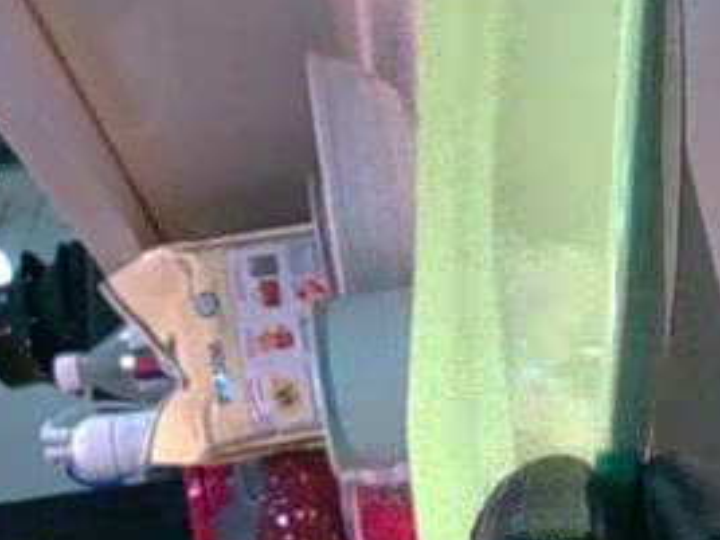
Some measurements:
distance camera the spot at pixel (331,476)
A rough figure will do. 803 mm.
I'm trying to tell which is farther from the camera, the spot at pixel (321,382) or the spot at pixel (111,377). The spot at pixel (111,377).
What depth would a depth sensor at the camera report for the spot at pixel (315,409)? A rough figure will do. 771 mm.
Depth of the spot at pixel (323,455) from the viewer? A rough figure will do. 816 mm.
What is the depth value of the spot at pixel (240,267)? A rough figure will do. 794 mm.
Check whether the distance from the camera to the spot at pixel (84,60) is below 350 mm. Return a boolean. False
